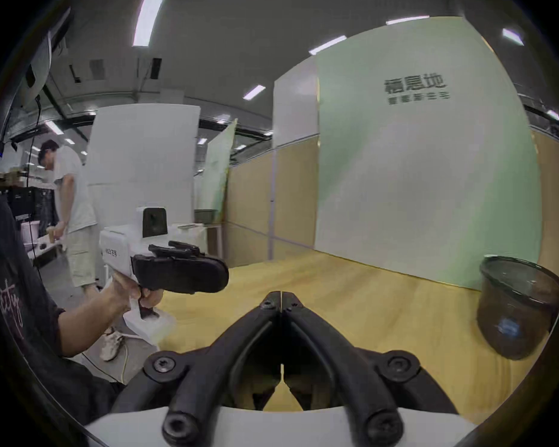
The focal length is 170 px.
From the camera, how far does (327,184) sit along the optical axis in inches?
33.39

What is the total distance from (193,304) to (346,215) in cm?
71.9

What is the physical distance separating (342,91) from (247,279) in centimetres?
103.6

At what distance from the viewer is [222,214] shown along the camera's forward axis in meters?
2.088

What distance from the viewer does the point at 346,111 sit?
0.711 metres

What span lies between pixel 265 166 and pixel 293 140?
0.352 meters

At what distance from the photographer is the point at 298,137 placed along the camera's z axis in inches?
39.47

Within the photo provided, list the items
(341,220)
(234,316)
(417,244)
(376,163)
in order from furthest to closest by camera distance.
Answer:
(341,220), (376,163), (417,244), (234,316)

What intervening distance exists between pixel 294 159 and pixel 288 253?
0.612 metres

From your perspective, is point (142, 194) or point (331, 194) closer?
point (331, 194)

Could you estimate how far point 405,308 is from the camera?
34.5 centimetres

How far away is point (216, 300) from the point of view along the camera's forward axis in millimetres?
424

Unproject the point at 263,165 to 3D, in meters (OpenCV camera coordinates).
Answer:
(-0.129, -0.473, 1.334)

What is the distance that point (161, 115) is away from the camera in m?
1.156

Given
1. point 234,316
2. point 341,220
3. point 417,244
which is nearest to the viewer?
point 234,316

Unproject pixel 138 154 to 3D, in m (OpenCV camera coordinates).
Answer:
(-1.278, -0.615, 1.116)

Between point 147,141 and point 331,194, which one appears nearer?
point 331,194

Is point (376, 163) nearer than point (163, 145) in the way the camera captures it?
Yes

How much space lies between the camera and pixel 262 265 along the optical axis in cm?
70.3

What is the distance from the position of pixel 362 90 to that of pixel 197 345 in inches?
44.93

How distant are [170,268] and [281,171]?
1093mm

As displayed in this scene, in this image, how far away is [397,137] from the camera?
0.541m

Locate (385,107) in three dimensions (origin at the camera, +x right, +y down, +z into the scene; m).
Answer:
(0.477, -0.523, 0.554)
